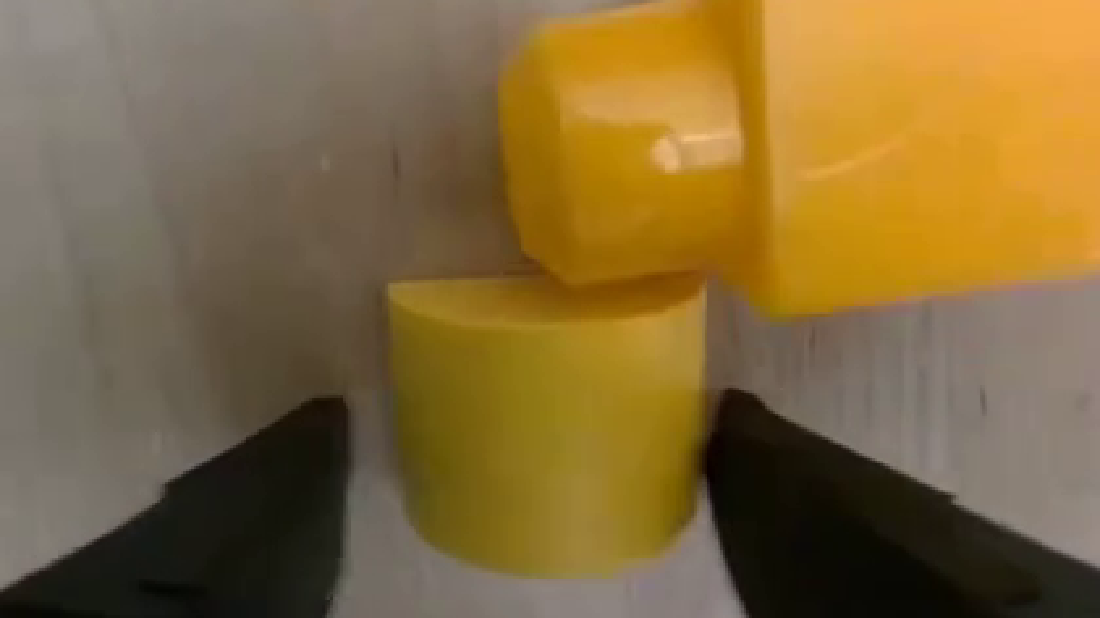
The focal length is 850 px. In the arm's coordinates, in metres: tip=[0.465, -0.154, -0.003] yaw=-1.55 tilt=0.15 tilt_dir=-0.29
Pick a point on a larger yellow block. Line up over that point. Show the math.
Larger yellow block: at (954, 95)
Where the gripper would land: (542, 423)
Gap right in the picture ≈ 0.027 m
Gap up in the picture ≈ 0.041 m
Picture right, in the arm's axes = (cos(yaw), sin(yaw)) = (cos(-1.55), sin(-1.55)) = (0.021, -1.000)
Picture up, in the arm's axes = (-sin(yaw), cos(yaw)) = (1.000, 0.021)
Move = gap right · picture right + gap up · picture up = 0.027 · (0.021, -1.000) + 0.041 · (1.000, 0.021) = (0.042, -0.026) m
Goal = tip + move = (0.465, -0.154) + (0.042, -0.026) = (0.507, -0.180) m
Length of the move = √(0.042² + (-0.026)²) = 0.049 m
Lined up before moving (within 0.02 m)? 0.049 ≥ 0.02, so no
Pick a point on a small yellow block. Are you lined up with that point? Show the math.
Small yellow block: at (540, 433)
Where the gripper would land: (542, 423)
Gap right in the picture ≈ -0.004 m
Gap up in the picture ≈ 0.009 m
Picture right, in the arm's axes = (cos(yaw), sin(yaw)) = (cos(-1.55), sin(-1.55)) = (0.021, -1.000)
Picture up, in the arm's axes = (-sin(yaw), cos(yaw)) = (1.000, 0.021)
Move = gap right · picture right + gap up · picture up = -0.004 · (0.021, -1.000) + 0.009 · (1.000, 0.021) = (0.009, 0.004) m
Goal = tip + move = (0.465, -0.154) + (0.009, 0.004) = (0.474, -0.150) m
Length of the move = √(0.009² + 0.004²) = 0.010 m
Lined up (within 0.02 m)? 0.010 < 0.02, so yes
